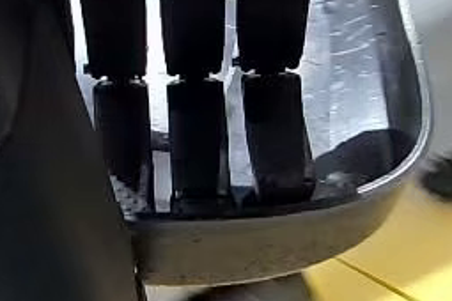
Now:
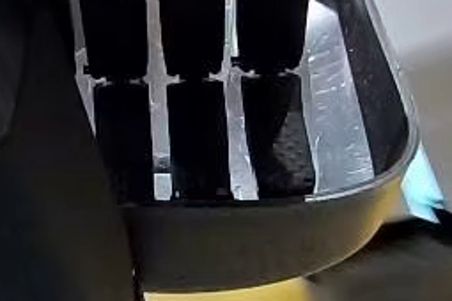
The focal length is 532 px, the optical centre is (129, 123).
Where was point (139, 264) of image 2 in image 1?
on the gripper
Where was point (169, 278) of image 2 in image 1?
on the gripper
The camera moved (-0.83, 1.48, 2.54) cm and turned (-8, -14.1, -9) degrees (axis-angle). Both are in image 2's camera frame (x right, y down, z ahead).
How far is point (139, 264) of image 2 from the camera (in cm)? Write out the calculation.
Same point in image 1: it moves with the camera, so can't triangulate
Depth by eye ≈ 11.3 cm
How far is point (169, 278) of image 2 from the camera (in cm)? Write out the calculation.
Same point in image 1: it moves with the camera, so can't triangulate
Depth by eye ≈ 11.5 cm
